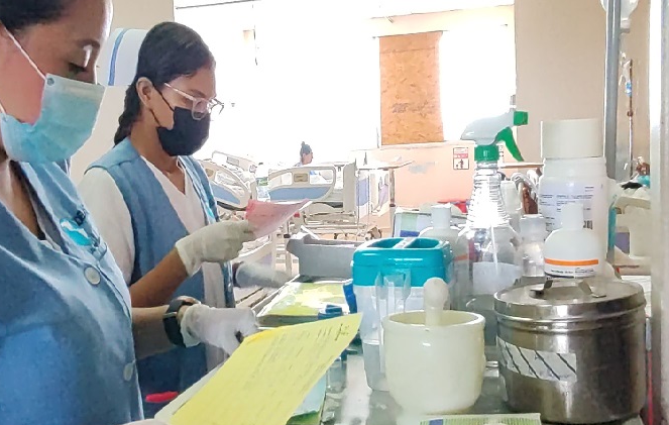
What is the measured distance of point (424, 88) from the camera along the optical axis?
7.23 m

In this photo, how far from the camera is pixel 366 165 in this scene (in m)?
6.00

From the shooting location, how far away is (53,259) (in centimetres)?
78

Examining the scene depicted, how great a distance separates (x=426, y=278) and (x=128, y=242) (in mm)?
804

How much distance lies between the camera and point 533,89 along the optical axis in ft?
17.4

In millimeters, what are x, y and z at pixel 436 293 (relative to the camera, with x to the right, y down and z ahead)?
(102, 81, 656)

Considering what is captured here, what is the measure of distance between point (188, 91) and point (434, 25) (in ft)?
19.7

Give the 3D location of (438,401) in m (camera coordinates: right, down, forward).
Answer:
(0.10, 0.19, 0.65)

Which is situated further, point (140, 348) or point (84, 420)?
point (140, 348)

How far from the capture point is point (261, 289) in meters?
1.87

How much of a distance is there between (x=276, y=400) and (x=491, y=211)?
0.49 m

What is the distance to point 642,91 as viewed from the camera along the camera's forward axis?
4339 mm

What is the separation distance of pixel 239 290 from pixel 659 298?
58.6 inches

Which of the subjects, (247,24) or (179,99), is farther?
(247,24)

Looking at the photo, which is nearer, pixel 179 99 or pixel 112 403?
pixel 112 403

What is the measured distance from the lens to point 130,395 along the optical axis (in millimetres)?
858

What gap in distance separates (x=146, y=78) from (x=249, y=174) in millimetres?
3372

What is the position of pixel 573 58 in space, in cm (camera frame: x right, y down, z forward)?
(189, -122, 519)

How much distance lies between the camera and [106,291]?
0.85 metres

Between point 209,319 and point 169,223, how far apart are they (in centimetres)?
42

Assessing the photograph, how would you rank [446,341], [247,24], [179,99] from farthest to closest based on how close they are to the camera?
1. [247,24]
2. [179,99]
3. [446,341]

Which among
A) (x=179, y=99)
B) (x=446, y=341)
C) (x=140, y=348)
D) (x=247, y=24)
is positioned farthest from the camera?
(x=247, y=24)

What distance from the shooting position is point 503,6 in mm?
6978
